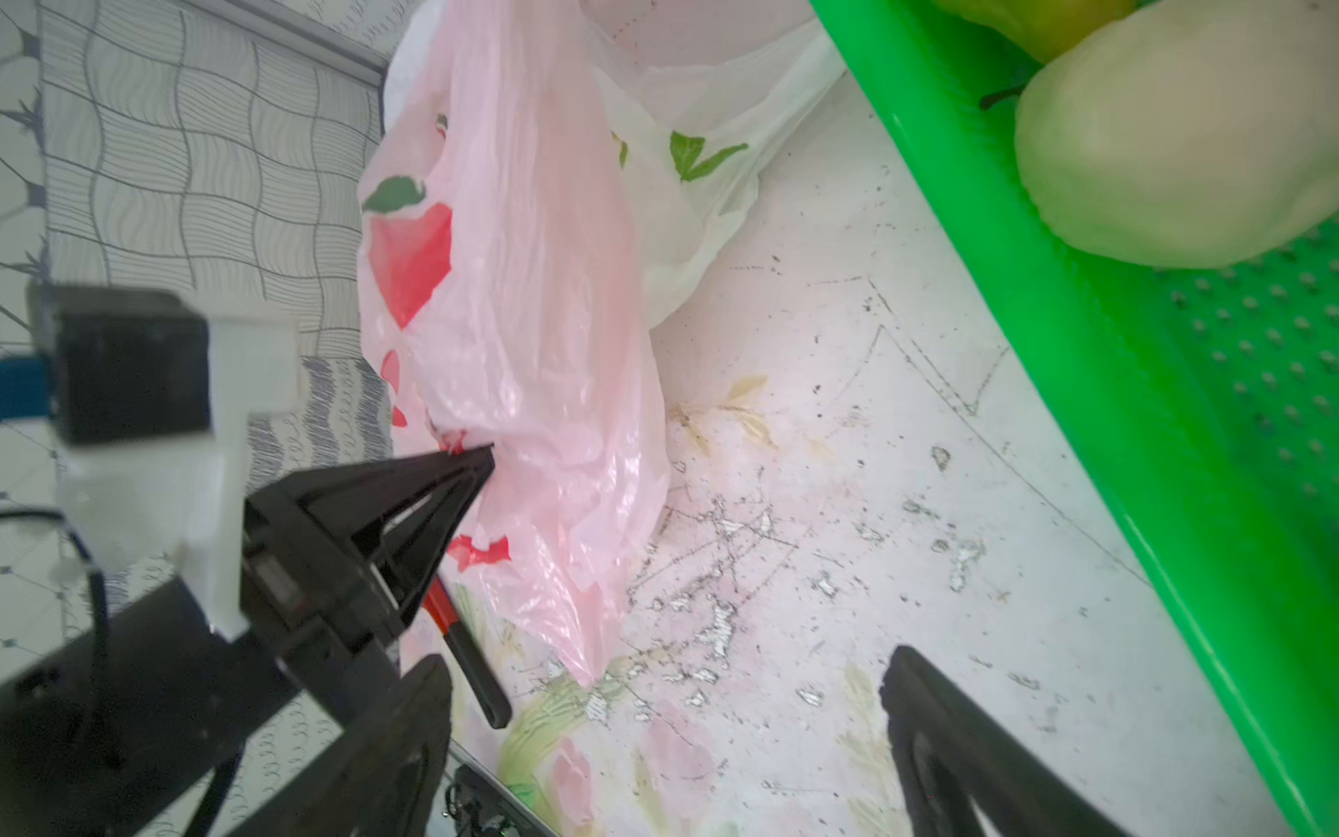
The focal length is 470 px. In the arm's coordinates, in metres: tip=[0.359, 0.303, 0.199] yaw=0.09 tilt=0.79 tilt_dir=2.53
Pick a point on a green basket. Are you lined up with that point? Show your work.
Green basket: at (1088, 376)
Going straight down, the gripper lands at: (884, 521)
Error right in the image ≈ 0.070 m
Error up in the image ≈ 0.059 m
Image right, in the arm's axes = (cos(yaw), sin(yaw)) = (cos(0.09), sin(0.09)) = (0.996, 0.090)
Image up, in the arm's axes = (-sin(yaw), cos(yaw)) = (-0.090, 0.996)
Move = error right * image right + error up * image up = 0.070 * (0.996, 0.090) + 0.059 * (-0.090, 0.996) = (0.064, 0.065) m
New position = tip + move = (0.359, 0.303) + (0.064, 0.065) = (0.423, 0.368) m
Length of the move = sqrt(0.064^2 + 0.065^2) = 0.091 m
Lined up (within 0.02 m)? 0.091 >= 0.02, so no
